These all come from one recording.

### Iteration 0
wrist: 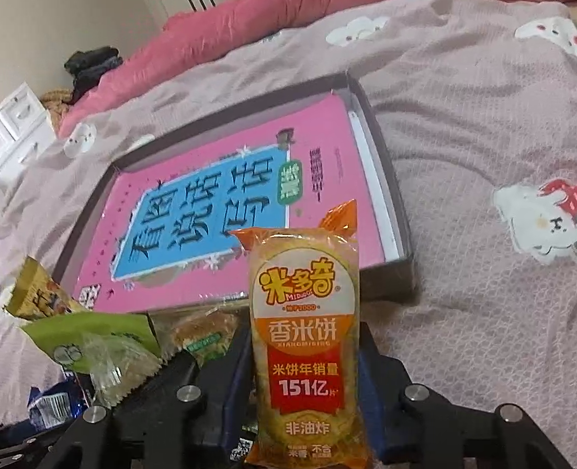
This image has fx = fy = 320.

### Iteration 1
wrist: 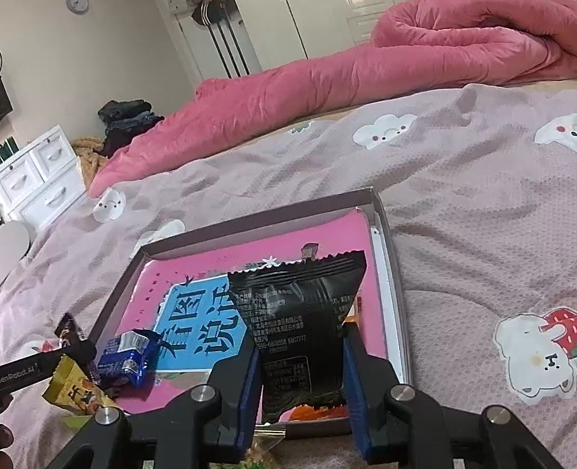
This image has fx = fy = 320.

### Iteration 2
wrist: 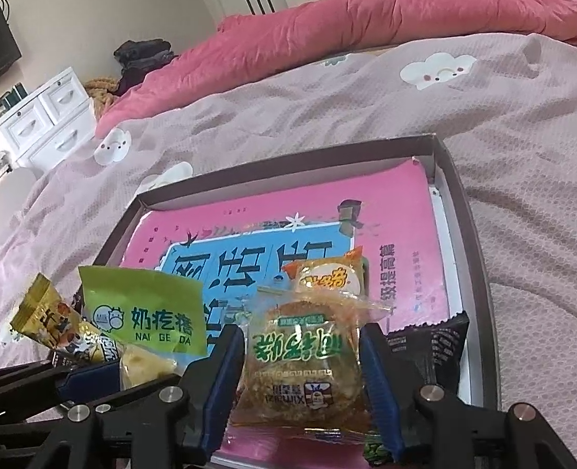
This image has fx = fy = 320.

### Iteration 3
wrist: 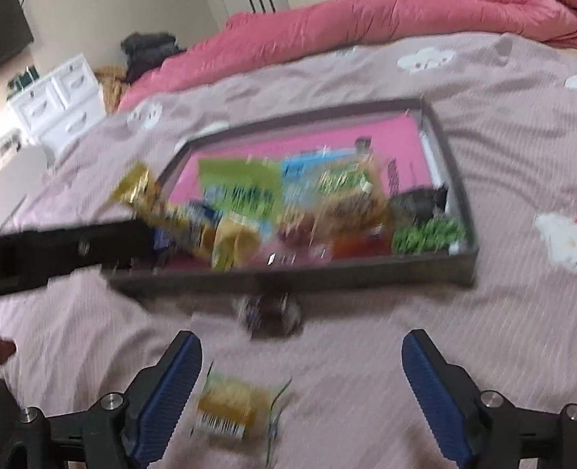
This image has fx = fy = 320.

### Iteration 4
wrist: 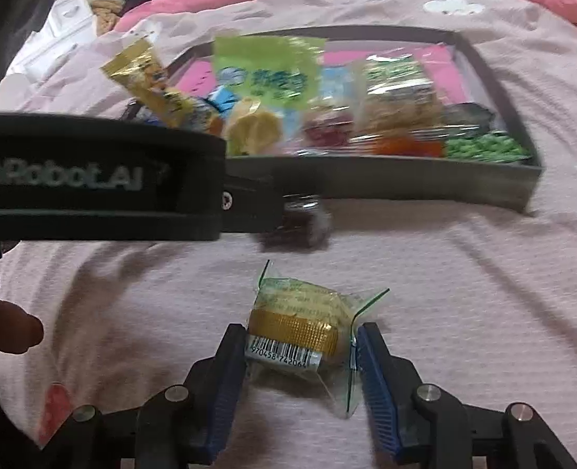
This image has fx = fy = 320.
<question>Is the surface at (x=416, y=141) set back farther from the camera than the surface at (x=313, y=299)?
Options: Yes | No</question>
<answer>Yes</answer>
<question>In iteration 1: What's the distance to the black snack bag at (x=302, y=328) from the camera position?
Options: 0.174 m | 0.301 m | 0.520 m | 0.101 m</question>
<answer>0.101 m</answer>
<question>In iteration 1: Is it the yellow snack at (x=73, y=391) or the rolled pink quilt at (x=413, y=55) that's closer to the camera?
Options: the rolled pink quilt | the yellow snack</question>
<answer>the yellow snack</answer>
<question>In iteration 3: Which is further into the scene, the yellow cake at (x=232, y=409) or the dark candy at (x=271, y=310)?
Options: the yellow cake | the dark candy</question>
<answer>the dark candy</answer>
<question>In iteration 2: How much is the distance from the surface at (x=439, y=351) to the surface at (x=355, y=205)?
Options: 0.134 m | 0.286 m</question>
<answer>0.134 m</answer>
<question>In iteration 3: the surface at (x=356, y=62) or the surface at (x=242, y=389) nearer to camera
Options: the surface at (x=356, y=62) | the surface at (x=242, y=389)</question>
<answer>the surface at (x=242, y=389)</answer>
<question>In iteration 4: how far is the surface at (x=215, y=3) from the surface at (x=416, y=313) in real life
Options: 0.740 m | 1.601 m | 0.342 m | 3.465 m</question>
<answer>0.740 m</answer>
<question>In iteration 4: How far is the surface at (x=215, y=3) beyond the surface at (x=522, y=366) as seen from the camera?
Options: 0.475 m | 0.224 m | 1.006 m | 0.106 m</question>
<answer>0.475 m</answer>
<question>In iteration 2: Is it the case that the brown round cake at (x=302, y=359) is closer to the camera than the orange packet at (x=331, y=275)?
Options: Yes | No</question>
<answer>Yes</answer>
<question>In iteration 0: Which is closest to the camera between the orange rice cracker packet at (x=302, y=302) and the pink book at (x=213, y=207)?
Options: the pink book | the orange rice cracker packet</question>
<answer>the orange rice cracker packet</answer>
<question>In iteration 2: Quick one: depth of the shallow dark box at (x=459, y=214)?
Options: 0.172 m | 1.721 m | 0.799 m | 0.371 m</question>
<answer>0.172 m</answer>
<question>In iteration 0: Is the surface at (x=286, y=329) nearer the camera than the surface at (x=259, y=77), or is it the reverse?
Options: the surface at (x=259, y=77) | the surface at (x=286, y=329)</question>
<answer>the surface at (x=286, y=329)</answer>
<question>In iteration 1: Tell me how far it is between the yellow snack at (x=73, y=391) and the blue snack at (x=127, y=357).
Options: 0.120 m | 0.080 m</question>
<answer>0.080 m</answer>
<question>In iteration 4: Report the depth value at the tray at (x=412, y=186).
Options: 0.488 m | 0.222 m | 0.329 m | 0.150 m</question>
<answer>0.150 m</answer>
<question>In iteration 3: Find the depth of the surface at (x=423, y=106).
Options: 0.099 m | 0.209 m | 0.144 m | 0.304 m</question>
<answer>0.304 m</answer>
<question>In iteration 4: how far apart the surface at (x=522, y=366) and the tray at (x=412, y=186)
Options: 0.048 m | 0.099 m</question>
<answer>0.099 m</answer>
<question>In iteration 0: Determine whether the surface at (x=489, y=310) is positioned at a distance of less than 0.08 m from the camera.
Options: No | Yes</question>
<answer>No</answer>
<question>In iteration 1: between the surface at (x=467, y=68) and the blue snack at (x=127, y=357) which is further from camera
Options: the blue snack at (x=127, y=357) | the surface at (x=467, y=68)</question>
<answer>the surface at (x=467, y=68)</answer>
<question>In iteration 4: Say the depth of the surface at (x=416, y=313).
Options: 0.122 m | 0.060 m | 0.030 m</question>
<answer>0.122 m</answer>
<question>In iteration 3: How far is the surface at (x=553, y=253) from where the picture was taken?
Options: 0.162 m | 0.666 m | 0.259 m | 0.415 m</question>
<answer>0.162 m</answer>
